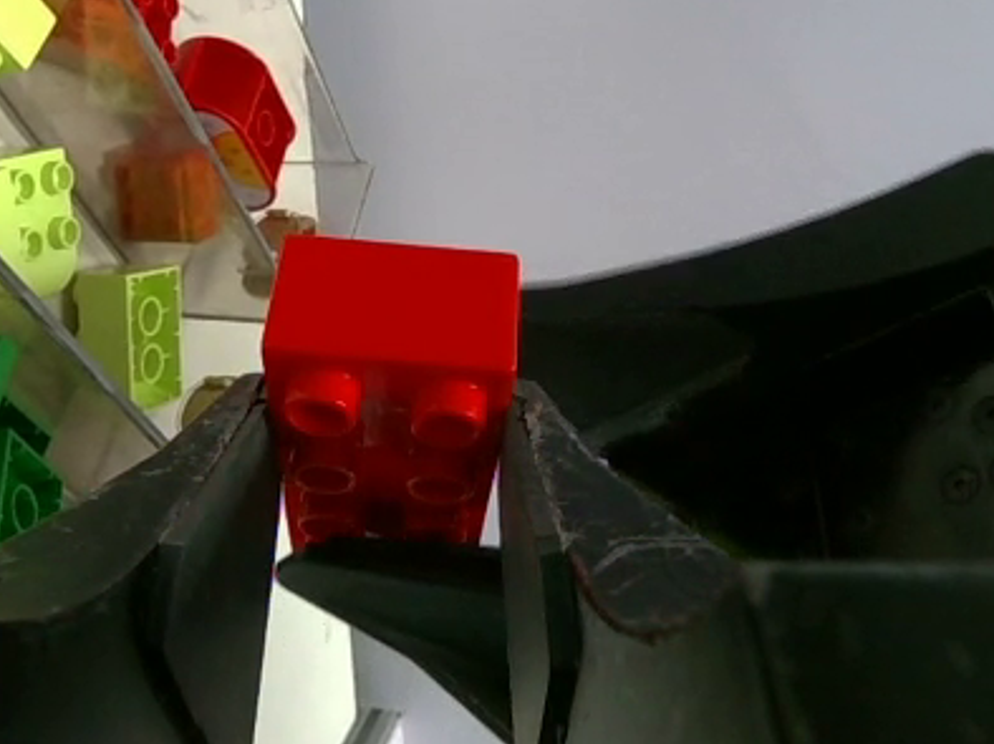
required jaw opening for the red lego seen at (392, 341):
3.1 cm
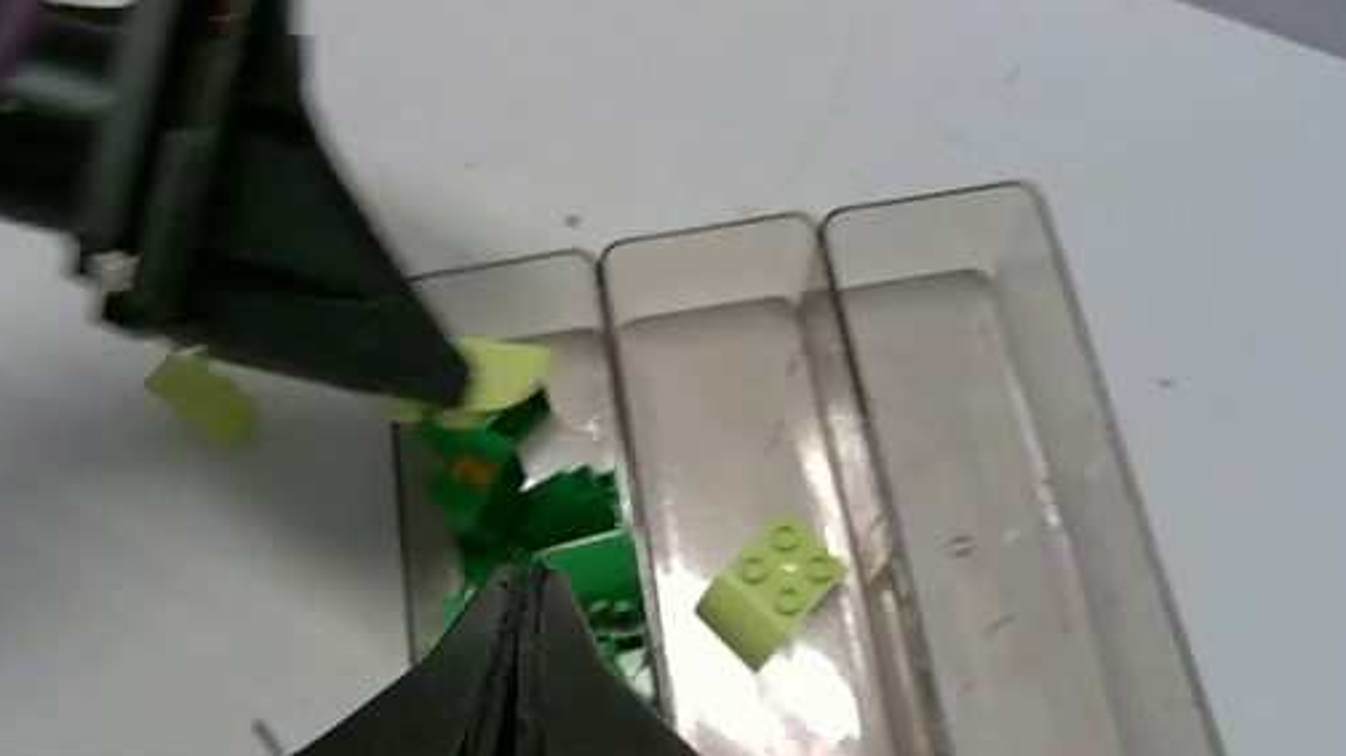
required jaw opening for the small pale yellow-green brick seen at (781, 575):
3.2 cm
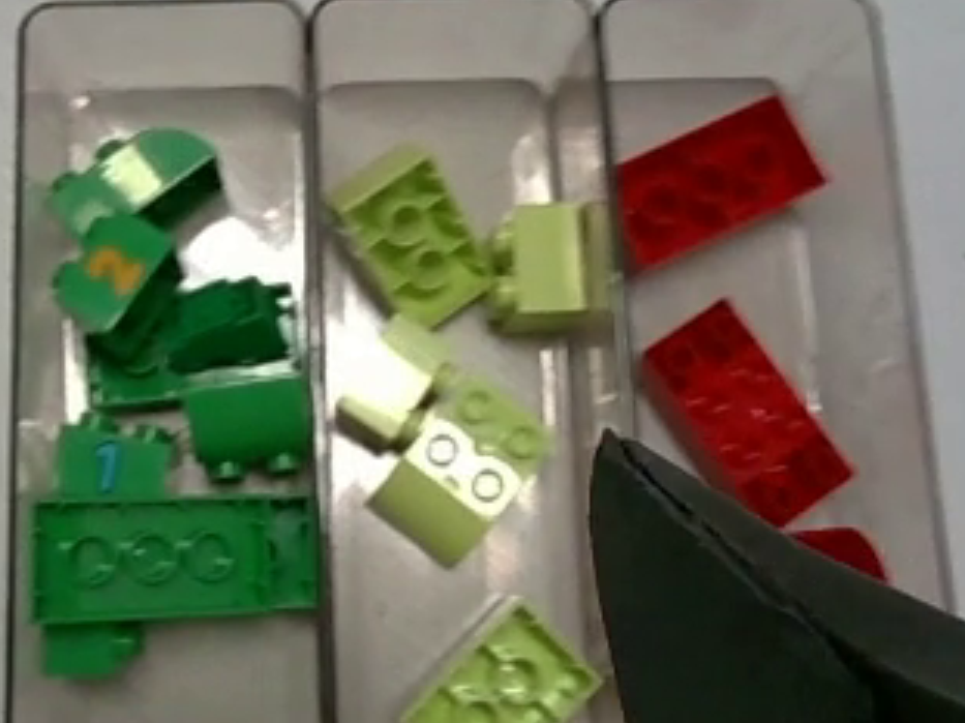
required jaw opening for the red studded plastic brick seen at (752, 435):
3.4 cm
